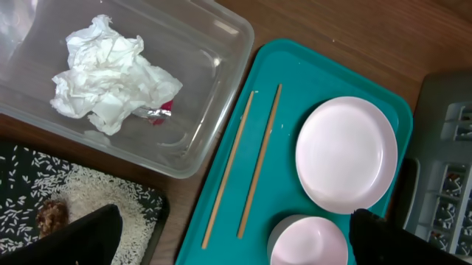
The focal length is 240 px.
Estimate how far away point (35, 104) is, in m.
0.301
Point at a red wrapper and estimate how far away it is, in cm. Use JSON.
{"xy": [164, 107], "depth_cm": 29.2}
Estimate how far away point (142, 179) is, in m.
0.330
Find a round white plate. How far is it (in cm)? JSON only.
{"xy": [346, 154], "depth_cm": 39.4}
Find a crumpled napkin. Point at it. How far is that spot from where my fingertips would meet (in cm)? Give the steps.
Where the fingertips would meet: at (234, 217), depth ≈ 9.5 cm
Crumpled napkin: at (110, 73), depth ≈ 27.0 cm
Forward = object depth − fingertip depth = 27.0 − 9.5 = 17.5 cm
Right of the fingertips ≈ -14.2 cm
Down from the fingertips ≈ -10.1 cm
Distance = √(forward² + right² + down²) = √(17.5² + (-14.2)² + (-10.1)²) = 24.7 cm
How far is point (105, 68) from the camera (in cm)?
27.1
